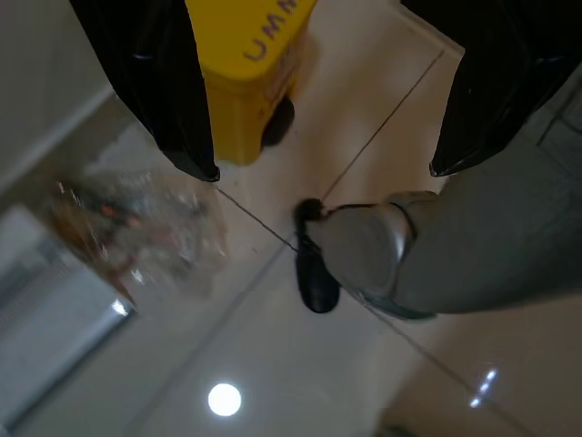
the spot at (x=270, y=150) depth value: 63.2 centimeters.
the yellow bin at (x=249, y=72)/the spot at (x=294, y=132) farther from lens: The spot at (x=294, y=132).
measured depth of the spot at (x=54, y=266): 46.4 centimeters.
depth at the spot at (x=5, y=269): 45.4 centimeters.
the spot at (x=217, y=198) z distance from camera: 58.7 centimeters.
